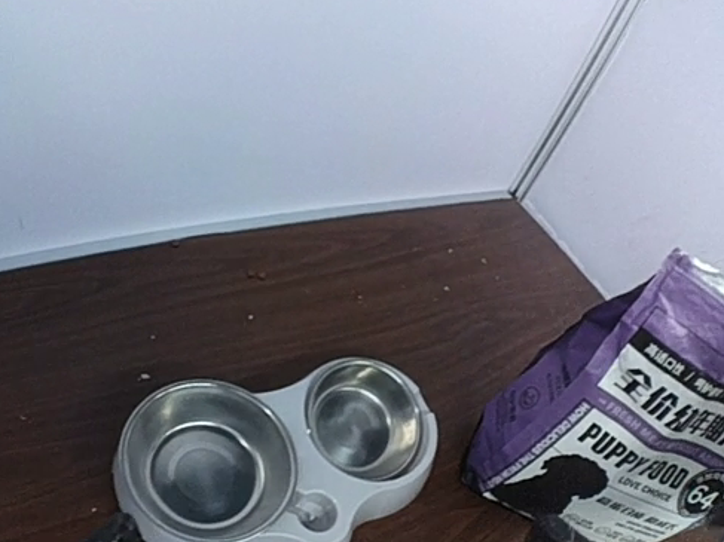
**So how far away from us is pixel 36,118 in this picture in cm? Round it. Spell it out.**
Forty centimetres.

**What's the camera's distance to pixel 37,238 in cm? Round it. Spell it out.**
Forty-nine centimetres.

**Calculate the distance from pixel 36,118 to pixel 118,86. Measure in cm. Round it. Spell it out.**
Nine centimetres.

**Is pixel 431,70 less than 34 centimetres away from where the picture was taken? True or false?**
False.

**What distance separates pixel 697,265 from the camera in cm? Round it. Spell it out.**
Twenty-nine centimetres.

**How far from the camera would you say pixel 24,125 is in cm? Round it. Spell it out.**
Forty centimetres.

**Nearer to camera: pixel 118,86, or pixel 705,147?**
Pixel 118,86.

